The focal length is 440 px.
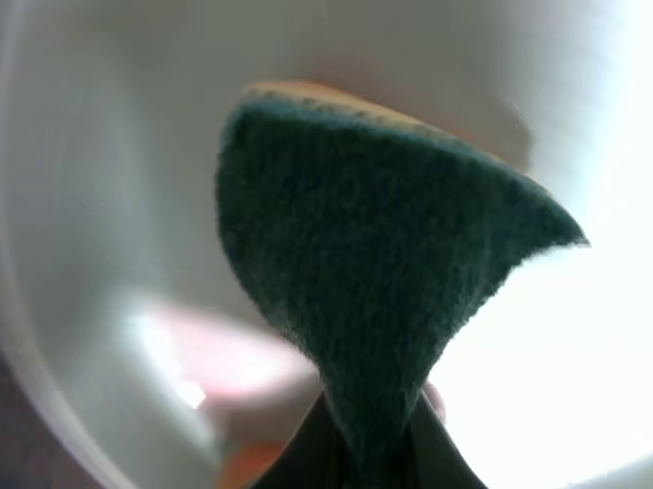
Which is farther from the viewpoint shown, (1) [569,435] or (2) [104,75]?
(1) [569,435]

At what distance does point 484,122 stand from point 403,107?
1.7 centimetres

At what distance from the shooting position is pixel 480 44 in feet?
0.268

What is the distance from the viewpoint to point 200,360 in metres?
0.106

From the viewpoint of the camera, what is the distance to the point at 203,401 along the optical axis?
0.110 metres

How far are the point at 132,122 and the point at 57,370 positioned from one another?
0.194 feet

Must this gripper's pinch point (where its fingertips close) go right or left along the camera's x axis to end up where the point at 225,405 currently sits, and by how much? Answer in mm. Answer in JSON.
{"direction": "left", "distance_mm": 33}

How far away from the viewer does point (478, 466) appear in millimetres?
114

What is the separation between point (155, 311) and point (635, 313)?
0.113 meters

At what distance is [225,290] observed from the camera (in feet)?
0.328

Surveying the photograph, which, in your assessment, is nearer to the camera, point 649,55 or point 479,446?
point 649,55

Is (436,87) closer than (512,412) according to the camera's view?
Yes

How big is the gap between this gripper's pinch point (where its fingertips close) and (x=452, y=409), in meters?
0.028

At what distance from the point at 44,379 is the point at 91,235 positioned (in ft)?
0.120

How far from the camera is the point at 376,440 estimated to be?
0.240 ft

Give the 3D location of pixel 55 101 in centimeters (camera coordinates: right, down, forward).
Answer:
(-5.1, -2.7, 8.9)

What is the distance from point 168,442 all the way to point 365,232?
0.078 meters

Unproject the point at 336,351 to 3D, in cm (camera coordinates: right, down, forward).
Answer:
(0.2, 1.8, 7.6)

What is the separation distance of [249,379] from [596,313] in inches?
3.32

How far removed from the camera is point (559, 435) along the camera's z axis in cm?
11.1

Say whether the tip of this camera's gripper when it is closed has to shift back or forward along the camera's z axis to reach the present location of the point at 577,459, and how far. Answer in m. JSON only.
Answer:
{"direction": "forward", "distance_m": 0.018}

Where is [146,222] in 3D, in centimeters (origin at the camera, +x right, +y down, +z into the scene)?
(-3.8, -0.5, 9.8)

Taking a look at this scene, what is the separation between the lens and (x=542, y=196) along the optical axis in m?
0.086

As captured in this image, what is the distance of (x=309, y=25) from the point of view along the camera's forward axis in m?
0.082

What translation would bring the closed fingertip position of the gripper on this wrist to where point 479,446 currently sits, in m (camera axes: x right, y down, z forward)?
(0.031, 0.019, 0.017)
